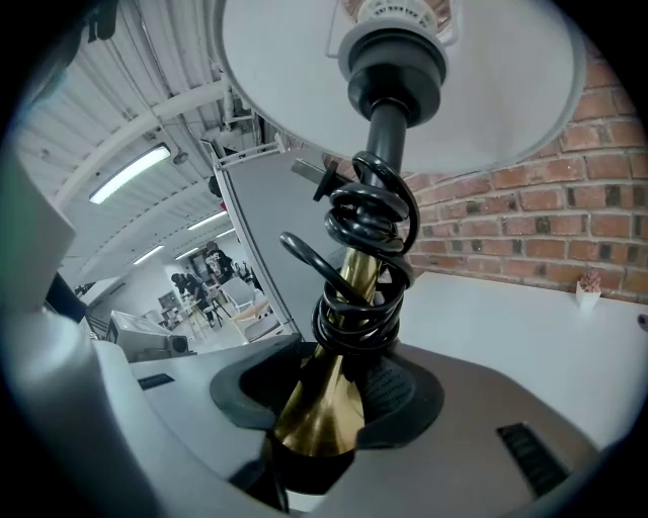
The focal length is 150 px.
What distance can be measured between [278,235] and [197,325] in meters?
3.819

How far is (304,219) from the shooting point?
0.757 m

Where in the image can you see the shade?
[486, 86]

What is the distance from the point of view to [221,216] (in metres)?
3.393

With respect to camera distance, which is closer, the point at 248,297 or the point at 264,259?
the point at 264,259

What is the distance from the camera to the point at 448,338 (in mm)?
274

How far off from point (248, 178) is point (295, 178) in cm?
23.1

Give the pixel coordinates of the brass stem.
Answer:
(329, 406)

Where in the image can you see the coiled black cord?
(373, 242)

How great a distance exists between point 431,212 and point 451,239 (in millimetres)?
109

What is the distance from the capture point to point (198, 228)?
125.01 inches

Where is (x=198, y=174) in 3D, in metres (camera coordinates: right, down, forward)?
(-2.377, -1.594, 2.135)

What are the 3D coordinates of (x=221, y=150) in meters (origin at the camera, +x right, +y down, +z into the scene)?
(-1.346, -1.403, 1.473)

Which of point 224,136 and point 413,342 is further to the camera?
point 224,136

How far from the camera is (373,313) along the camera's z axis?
2.83 inches

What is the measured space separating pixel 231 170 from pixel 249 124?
1.502m

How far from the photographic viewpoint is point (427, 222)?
18.87 inches

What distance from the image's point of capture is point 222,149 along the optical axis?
1.435 meters

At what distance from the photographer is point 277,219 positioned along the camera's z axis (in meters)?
0.708

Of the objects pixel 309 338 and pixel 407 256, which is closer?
pixel 407 256
